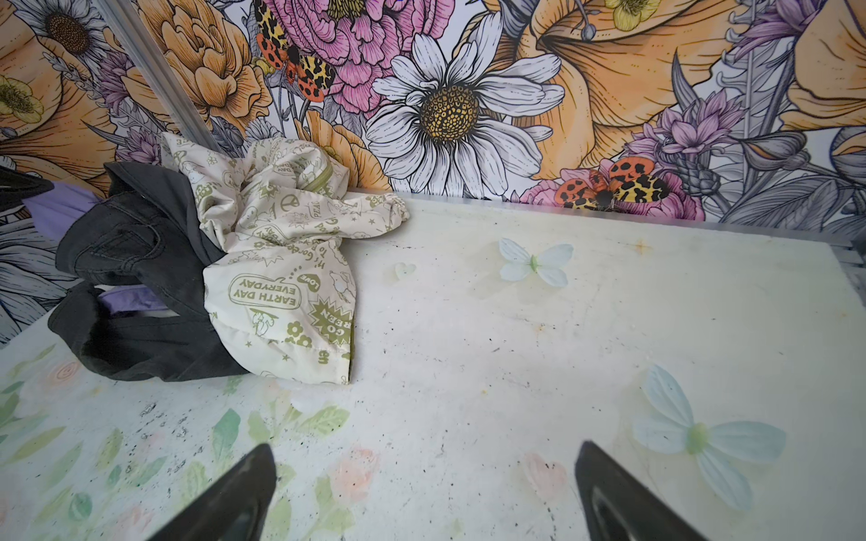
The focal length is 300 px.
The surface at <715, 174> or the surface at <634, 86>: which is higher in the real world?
the surface at <634, 86>
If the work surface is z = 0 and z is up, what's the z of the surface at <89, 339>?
5.2 cm
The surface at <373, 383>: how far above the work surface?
0.0 cm
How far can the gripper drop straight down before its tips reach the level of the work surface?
21.4 cm
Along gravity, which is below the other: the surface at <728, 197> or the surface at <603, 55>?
the surface at <728, 197>
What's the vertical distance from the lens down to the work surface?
31.7 cm
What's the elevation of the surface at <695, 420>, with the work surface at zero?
0.0 cm
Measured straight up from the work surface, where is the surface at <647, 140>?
9.3 cm
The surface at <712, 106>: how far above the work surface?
13.3 cm
